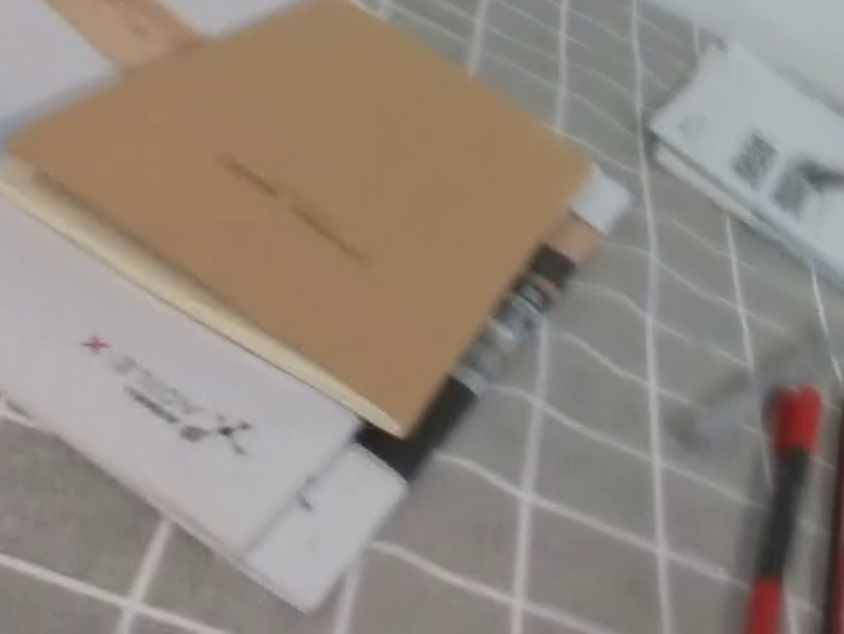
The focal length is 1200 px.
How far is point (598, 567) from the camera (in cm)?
35.5
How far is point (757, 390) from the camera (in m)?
0.472
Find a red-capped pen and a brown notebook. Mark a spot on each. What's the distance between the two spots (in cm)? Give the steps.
Red-capped pen: pixel (797, 410), depth ≈ 46.2 cm
Brown notebook: pixel (356, 195), depth ≈ 41.0 cm
Gap across the image ≈ 18.0 cm
Depth gap = 46.2 − 41.0 = 5.2 cm
Straight-line distance = √(gap across the image² + depth gap²) = √(18.0² + 5.2²) = 18.7 cm
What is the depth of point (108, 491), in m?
0.291
